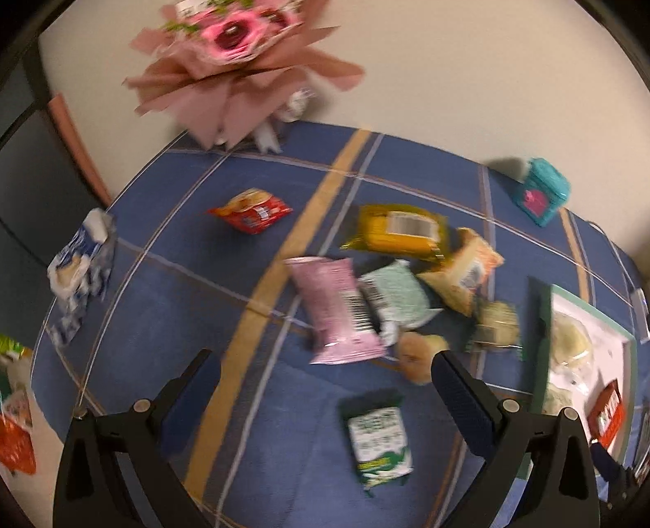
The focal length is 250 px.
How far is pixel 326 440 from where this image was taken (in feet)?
0.578

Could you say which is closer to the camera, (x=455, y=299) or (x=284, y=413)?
(x=284, y=413)

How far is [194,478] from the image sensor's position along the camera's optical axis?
0.483 feet

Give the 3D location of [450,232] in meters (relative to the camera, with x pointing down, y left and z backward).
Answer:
(-0.041, -0.159, -0.291)

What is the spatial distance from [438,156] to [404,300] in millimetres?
304

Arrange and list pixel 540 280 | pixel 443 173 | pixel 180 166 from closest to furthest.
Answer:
1. pixel 540 280
2. pixel 443 173
3. pixel 180 166

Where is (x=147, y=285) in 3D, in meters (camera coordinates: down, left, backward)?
(0.024, 0.223, -0.260)

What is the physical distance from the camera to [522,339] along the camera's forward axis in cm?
21.2

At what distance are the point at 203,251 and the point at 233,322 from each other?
105mm

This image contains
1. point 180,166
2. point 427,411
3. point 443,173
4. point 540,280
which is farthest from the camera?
point 180,166

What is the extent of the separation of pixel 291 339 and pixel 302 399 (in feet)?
0.189

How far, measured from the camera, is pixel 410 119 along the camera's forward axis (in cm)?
38.0

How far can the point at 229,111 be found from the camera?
0.917 ft

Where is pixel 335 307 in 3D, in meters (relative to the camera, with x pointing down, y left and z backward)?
(0.036, -0.009, -0.206)

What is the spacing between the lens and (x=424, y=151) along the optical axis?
390mm

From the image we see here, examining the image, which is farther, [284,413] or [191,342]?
[191,342]

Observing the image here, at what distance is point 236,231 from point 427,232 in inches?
8.64

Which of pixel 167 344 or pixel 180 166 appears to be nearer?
pixel 167 344

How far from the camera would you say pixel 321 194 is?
0.328 m

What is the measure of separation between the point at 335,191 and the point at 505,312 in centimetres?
25.6

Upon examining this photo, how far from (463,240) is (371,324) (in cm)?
14.1

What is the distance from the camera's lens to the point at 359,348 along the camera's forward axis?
0.200 meters

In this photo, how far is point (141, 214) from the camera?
13.01 inches
